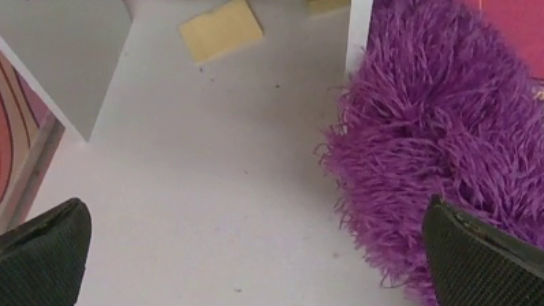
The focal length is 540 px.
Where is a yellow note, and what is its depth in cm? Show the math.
Pixel: (228, 28)
Endpoints: (187, 47), (254, 16)
Size in the image = √((254 - 187)² + (47 - 16)²) = 74 px
Actual size ≈ 7.6 cm
Depth = focal length · actual size / size in the image = 540 · 7.6 / 74 = 55.5 cm
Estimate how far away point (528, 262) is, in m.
0.10
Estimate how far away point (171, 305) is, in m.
0.43
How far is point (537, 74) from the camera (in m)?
0.34
